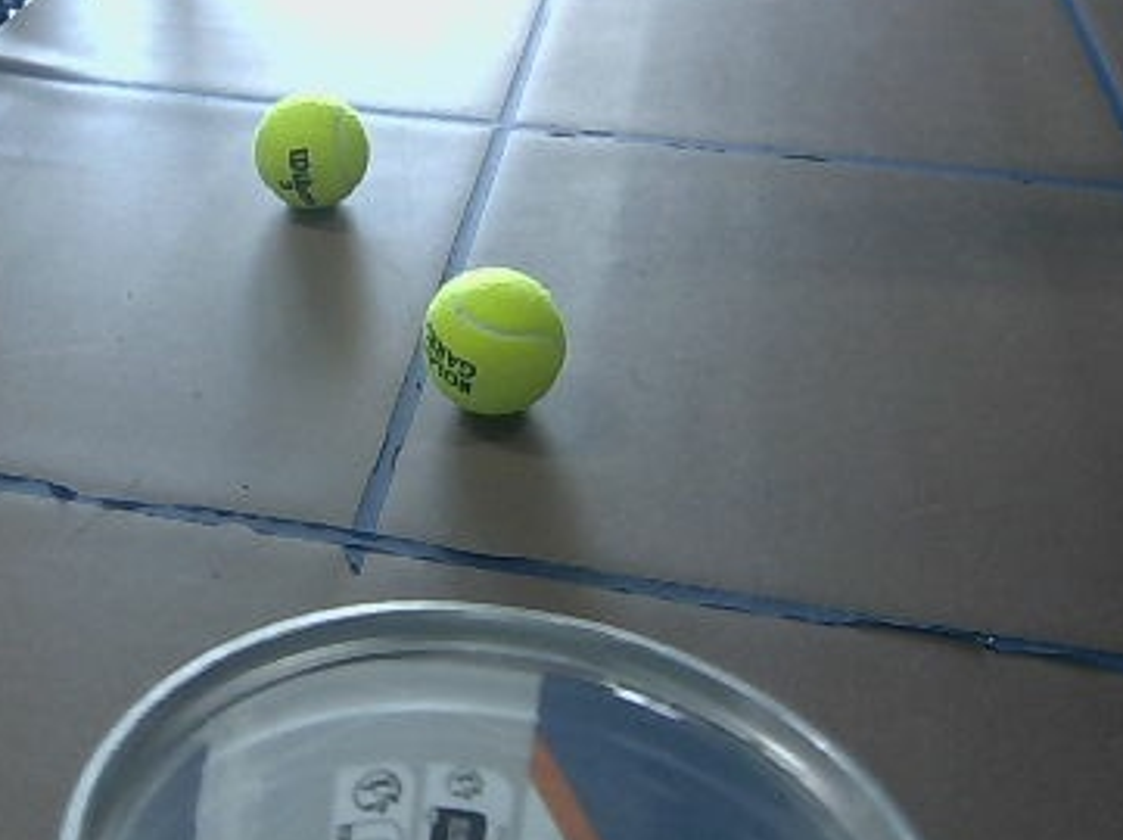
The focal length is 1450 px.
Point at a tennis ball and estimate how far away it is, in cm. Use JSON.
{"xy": [496, 346], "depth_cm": 67.0}
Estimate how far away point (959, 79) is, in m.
1.02
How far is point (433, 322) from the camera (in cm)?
68.9
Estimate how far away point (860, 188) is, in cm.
89.8
